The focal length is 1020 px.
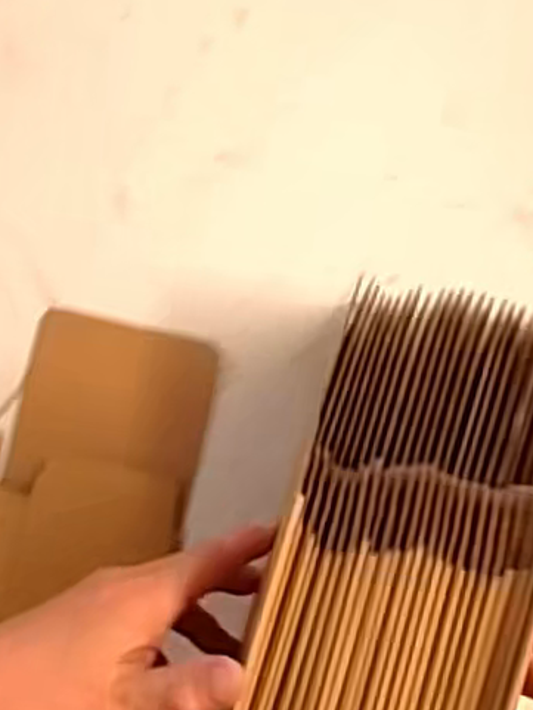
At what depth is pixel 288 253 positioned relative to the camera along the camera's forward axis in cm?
61.3

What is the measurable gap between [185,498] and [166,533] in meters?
0.024

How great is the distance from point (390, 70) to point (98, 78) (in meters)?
0.176

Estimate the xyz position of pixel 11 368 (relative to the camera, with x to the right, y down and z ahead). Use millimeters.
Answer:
(-157, 8, 621)

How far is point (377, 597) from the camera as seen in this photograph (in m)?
0.376

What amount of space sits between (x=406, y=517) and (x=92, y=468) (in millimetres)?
269

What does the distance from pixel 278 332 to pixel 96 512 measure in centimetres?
15.2

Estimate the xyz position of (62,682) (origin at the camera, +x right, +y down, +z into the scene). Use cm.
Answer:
(-7.9, 12.7, 38.3)

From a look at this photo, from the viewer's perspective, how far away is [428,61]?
61.8 centimetres

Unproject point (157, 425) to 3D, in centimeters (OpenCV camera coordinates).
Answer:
(-6.5, 4.2, 60.2)

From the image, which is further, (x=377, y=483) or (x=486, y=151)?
(x=486, y=151)

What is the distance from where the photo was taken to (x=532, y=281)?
590 millimetres

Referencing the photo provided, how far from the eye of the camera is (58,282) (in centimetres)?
62.4

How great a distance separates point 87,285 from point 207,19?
173 millimetres

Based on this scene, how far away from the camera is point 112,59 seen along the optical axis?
63.3cm

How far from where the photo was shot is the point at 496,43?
0.614 metres

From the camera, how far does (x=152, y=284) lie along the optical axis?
0.618 m

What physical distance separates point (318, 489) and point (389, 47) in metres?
0.338

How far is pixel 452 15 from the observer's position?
619 mm
